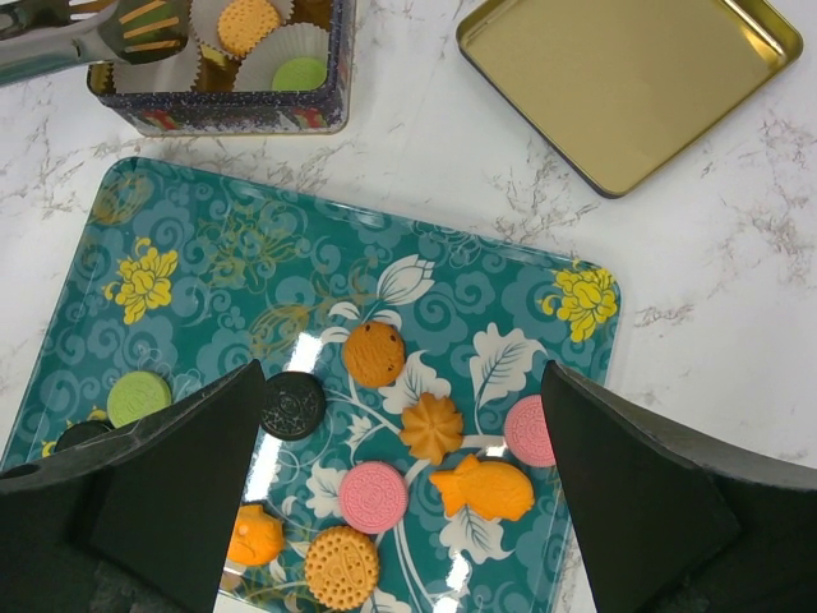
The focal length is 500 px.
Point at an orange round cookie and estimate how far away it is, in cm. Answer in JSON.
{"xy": [341, 565], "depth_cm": 30.9}
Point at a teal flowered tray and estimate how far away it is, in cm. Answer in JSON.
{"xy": [202, 273], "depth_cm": 35.9}
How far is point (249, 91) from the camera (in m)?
0.355
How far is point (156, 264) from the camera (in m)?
0.364
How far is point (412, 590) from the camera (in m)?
0.313
